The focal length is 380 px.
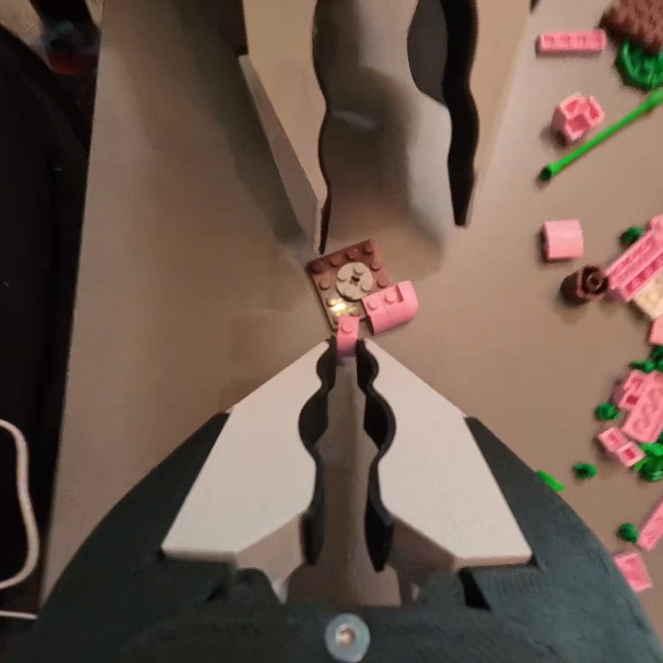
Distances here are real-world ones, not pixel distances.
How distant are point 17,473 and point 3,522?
0.076ft

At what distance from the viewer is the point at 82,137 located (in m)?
0.202

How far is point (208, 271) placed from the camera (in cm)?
17.4

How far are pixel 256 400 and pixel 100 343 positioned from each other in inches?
4.15

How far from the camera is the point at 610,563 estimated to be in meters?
0.056

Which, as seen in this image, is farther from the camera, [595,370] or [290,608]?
[595,370]

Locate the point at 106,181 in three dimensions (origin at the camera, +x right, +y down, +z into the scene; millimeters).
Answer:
(-97, -63, 180)

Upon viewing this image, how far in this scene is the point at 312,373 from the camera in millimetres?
109

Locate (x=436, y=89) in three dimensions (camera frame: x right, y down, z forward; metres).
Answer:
(0.042, -0.094, 0.161)

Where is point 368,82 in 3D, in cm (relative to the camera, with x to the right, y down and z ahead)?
(1.8, -11.3, 19.0)

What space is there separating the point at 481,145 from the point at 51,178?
0.182 meters

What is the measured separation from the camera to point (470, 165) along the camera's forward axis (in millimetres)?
143

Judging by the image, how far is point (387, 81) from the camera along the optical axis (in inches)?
7.49

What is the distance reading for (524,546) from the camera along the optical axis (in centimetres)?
5.9

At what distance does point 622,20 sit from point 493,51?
0.389 feet

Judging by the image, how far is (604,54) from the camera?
194 mm

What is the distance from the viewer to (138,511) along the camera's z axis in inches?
2.70

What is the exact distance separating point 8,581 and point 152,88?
22.3 cm

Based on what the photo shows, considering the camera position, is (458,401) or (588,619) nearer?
(588,619)

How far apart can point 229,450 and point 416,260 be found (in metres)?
0.126
